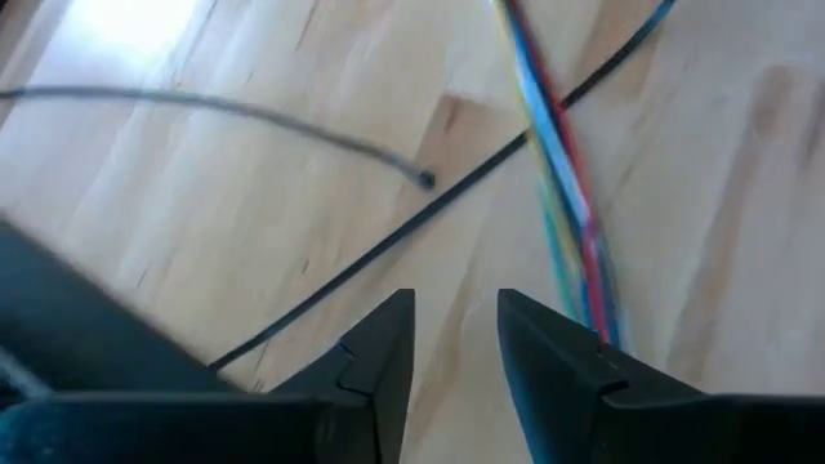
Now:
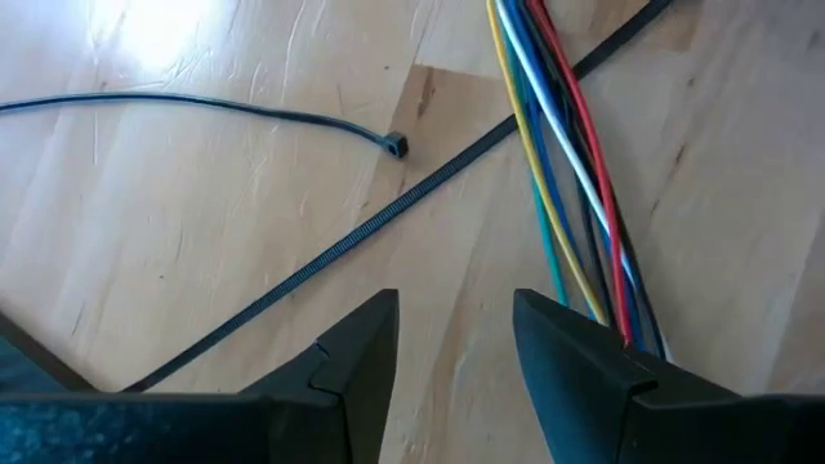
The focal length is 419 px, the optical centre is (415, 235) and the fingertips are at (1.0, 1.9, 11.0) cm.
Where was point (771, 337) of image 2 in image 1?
[669, 320]
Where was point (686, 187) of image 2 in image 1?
[630, 195]
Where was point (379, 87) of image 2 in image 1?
[414, 112]
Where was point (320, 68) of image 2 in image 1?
[366, 96]
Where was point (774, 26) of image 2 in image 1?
[692, 91]
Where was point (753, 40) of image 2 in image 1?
[679, 98]
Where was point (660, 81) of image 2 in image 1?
[619, 120]
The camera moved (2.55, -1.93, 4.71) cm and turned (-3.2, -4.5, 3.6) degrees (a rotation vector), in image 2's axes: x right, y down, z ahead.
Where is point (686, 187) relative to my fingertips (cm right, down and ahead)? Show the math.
Same point in image 1: (630, 195)
Lens distortion: small
Corrected for the turn = (630, 195) rotated by (3.2, 4.5, -3.6) degrees = (671, 154)
Parallax in y = 154 - 187 = -33 px
Pixels from centre = 154 - 235 = -81 px
Depth = (focal length · move down - pixels from centre · move ahead) / parallax = (419 · (-1.93) - (-81) · 4.71) / (-33) = (-808.67 - (-381.51)) / (-33) = -427.16 / (-33) = 12.9 cm
Right of the camera = (x - centre x) · depth / focal length = (686 - 415) · 12.9 / 419 = 8.3 cm
Down from the camera = (y - centre y) · depth / focal length = (187 - 235) · 12.9 / 419 = -1.5 cm
From the fingertips = (right, down, depth) - fingertips = (8.3, -1.5, 12.9) - (1.0, 1.9, 11.0) = (7.3, -3.4, 1.9) cm
If I closed now, would that point be between the fingertips? no
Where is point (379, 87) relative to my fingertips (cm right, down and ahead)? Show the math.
Same point in image 1: (414, 112)
Lens distortion: small
Corrected for the turn = (414, 112) rotated by (3.2, 4.5, -3.6) degrees = (439, 85)
Parallax in x = 439 - 379 = 60 px
Pixels from centre = 439 - 415 = 24 px
Depth = (focal length · move right - pixels from centre · move ahead) / parallax = (419 · 2.55 - 24 · 4.71) / 60 = (1068.45 - 113.04) / 60 = 955.41 / 60 = 15.9 cm
Right of the camera = (x - centre x) · depth / focal length = (379 - 415) · 15.9 / 419 = -1.4 cm
Down from the camera = (y - centre y) · depth / focal length = (87 - 235) · 15.9 / 419 = -5.6 cm
From the fingertips = (right, down, depth) - fingertips = (-1.4, -5.6, 15.9) - (1.0, 1.9, 11.0) = (-2.4, -7.5, 4.9) cm
If I closed now, would that point be between the fingertips? no
